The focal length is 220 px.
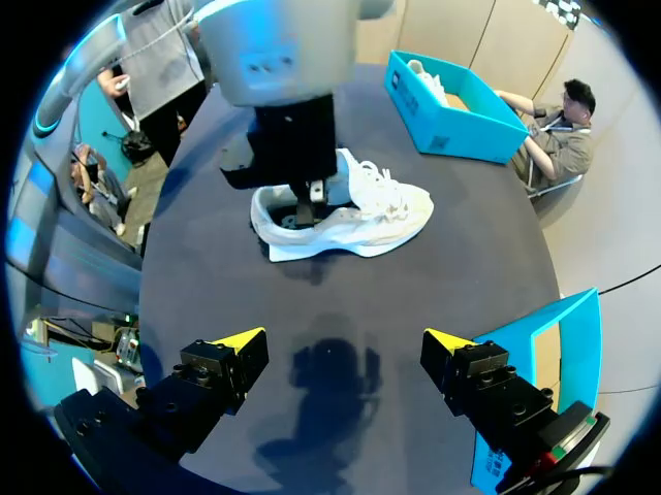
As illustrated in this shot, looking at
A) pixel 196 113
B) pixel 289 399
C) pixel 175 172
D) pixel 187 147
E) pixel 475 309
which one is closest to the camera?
pixel 289 399

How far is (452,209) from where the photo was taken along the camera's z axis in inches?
15.71

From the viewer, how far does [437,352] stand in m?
0.098

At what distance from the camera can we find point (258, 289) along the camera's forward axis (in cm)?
32.7

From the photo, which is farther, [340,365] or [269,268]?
[269,268]

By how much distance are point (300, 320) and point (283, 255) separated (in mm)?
104

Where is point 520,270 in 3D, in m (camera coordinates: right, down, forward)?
(0.383, 0.038, 0.363)

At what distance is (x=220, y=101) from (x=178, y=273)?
603 mm

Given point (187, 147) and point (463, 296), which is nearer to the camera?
point (463, 296)

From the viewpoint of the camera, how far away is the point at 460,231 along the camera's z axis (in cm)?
38.3

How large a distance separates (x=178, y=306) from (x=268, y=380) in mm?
211

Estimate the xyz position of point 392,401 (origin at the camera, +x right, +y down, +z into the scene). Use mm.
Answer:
(75, 231, 276)

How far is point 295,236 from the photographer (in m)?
0.276

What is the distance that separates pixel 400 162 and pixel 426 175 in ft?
0.206

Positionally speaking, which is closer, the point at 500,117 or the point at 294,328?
the point at 294,328

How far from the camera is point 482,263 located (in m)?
0.363

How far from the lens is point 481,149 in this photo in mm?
421

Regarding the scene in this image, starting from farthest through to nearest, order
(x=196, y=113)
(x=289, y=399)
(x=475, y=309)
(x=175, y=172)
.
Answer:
(x=196, y=113)
(x=175, y=172)
(x=475, y=309)
(x=289, y=399)

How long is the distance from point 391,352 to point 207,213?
0.422 m

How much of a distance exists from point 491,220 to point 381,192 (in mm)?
292

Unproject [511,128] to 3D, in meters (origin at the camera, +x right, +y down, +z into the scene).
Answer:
(0.397, -0.299, 0.338)

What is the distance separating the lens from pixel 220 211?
0.371m

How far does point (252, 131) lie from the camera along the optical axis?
0.128m
